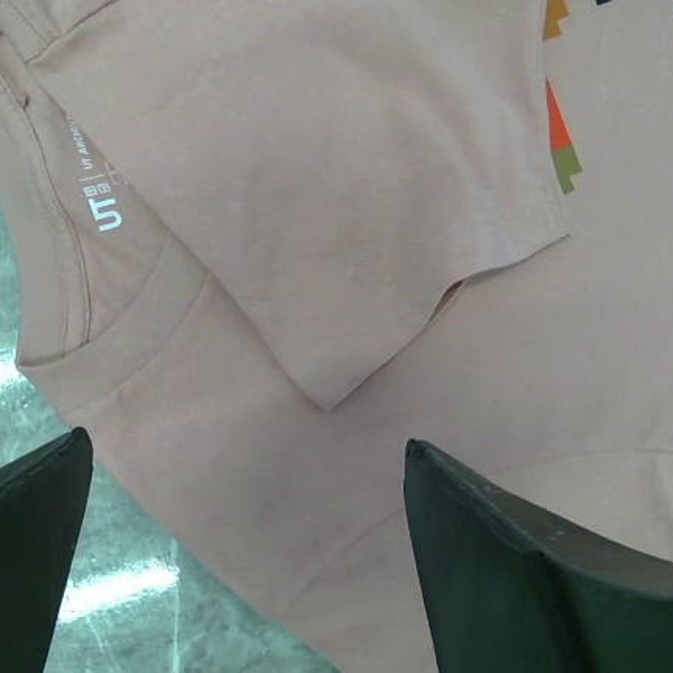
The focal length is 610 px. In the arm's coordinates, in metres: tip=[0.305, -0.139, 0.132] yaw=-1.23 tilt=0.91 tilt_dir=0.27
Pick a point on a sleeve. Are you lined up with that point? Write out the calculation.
Sleeve: at (343, 155)
Spot straight below the gripper: (234, 426)
Gap right in the picture ≈ 0.044 m
Gap up in the picture ≈ 0.118 m
Picture right, in the arm's axes = (cos(yaw), sin(yaw)) = (cos(-1.23), sin(-1.23)) = (0.334, -0.942)
Picture up, in the arm's axes = (-sin(yaw), cos(yaw)) = (0.942, 0.334)
Move = gap right · picture right + gap up · picture up = 0.044 · (0.334, -0.942) + 0.118 · (0.942, 0.334) = (0.126, -0.002) m
Target = tip + move = (0.305, -0.139) + (0.126, -0.002) = (0.431, -0.141) m
Distance to move = √(0.126² + (-0.002)²) = 0.126 m
Lined up (within 0.02 m)? 0.126 ≥ 0.02, so no
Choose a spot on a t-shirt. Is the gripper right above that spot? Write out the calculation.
T-shirt: at (260, 195)
Spot straight below the gripper: (234, 426)
Gap right in the picture ≈ 0.009 m
Gap up in the picture ≈ 0.099 m
Picture right, in the arm's axes = (cos(yaw), sin(yaw)) = (cos(-1.23), sin(-1.23)) = (0.334, -0.942)
Picture up, in the arm's axes = (-sin(yaw), cos(yaw)) = (0.942, 0.334)
Move = gap right · picture right + gap up · picture up = 0.009 · (0.334, -0.942) + 0.099 · (0.942, 0.334) = (0.096, 0.025) m
Target = tip + move = (0.305, -0.139) + (0.096, 0.025) = (0.401, -0.114) m
Distance to move = √(0.096² + 0.025²) = 0.099 m
Lined up (within 0.02 m)? 0.099 ≥ 0.02, so no
